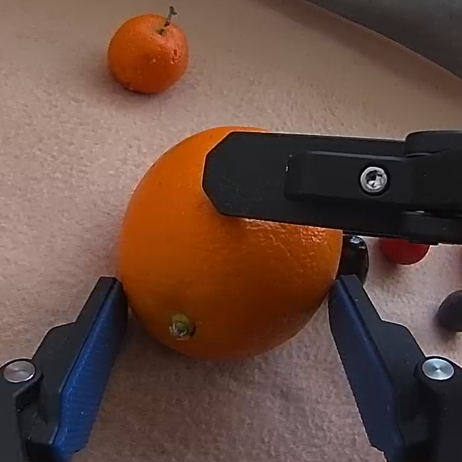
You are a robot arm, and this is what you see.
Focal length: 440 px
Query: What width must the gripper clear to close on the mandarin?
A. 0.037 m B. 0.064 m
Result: A
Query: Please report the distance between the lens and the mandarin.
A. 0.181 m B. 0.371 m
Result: A
